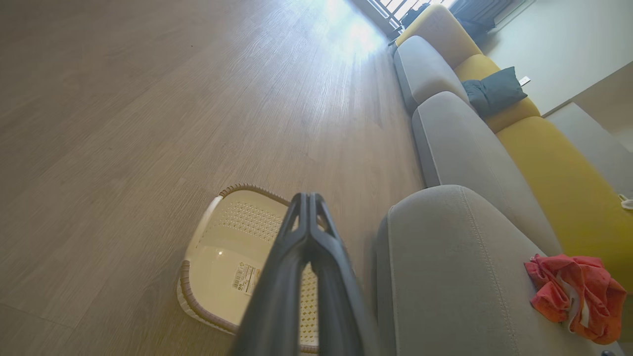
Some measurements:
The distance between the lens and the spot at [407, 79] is one hundred ninety-nine centimetres.
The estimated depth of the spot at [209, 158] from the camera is sixty-two centimetres.
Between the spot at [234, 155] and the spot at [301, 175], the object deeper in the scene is the spot at [301, 175].
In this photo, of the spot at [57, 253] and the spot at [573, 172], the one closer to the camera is the spot at [57, 253].
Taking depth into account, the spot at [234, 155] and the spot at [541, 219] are one hundred thirty-two centimetres apart.
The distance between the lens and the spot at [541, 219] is one hundred five centimetres.
